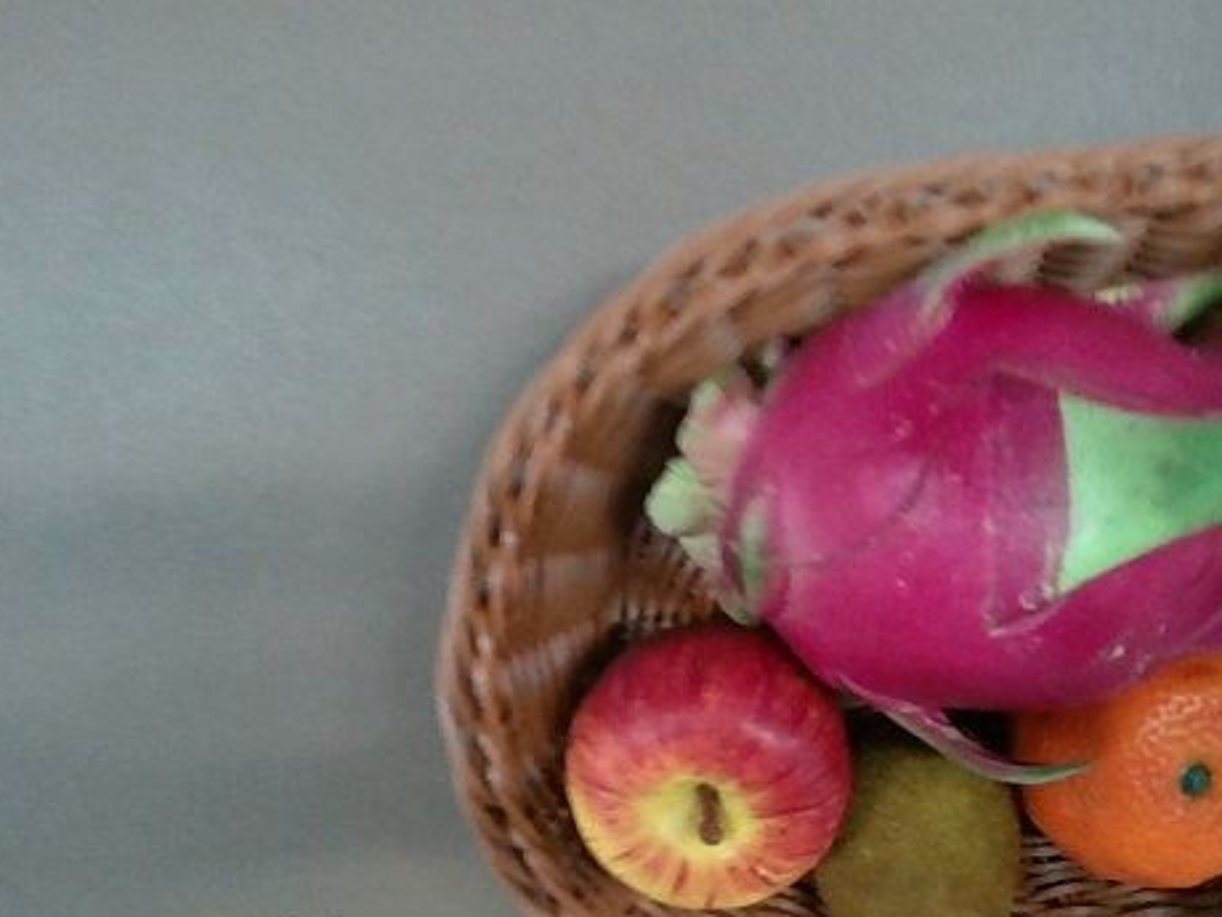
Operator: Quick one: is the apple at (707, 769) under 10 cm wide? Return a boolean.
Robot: true
